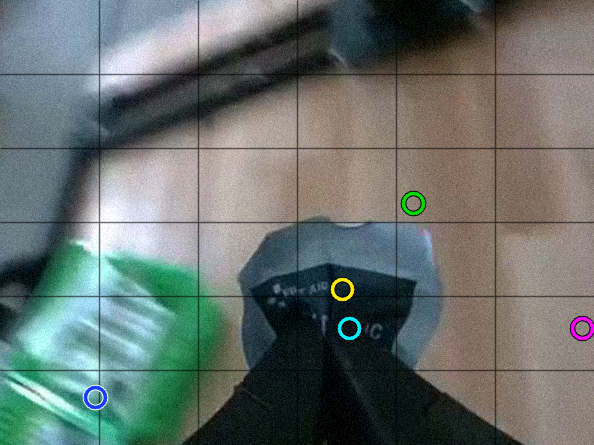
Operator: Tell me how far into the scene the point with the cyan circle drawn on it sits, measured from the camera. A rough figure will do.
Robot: Around 10 centimeters
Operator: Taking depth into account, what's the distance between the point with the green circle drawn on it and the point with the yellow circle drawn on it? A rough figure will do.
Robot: Around 31 centimeters
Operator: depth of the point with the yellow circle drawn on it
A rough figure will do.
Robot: Around 10 centimeters
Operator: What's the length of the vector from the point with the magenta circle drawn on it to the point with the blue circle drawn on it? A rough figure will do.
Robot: Around 30 centimeters
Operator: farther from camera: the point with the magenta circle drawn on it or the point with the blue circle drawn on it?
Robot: The point with the blue circle drawn on it
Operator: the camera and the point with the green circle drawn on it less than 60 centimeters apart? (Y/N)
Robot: Y
